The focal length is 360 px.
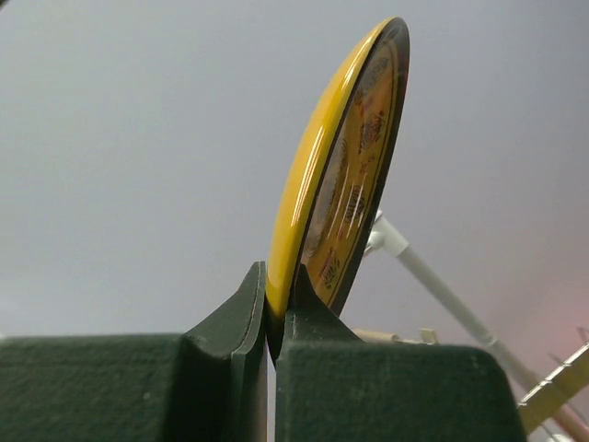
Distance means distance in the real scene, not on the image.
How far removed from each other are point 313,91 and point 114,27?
0.352m

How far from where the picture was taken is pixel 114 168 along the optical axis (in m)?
0.633

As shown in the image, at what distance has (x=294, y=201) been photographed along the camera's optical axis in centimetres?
9.8

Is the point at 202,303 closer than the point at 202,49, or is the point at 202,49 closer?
the point at 202,49

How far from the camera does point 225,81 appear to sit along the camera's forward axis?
0.612 metres

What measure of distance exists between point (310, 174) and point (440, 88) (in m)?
0.604

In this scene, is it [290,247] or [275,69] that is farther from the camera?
[275,69]

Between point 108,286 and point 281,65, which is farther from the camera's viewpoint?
point 108,286

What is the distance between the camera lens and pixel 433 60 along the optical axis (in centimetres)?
60.2

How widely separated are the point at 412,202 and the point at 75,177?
0.598 metres

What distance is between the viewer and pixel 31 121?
62.4cm

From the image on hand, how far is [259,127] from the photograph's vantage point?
621 mm

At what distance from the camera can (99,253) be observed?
2.144 feet

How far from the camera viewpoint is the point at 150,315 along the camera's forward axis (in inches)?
26.24

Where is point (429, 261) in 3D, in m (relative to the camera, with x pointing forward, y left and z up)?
(0.642, -0.236, -0.064)

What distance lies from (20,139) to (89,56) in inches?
7.55

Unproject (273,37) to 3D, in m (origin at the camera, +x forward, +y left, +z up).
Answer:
(0.603, 0.039, 0.317)
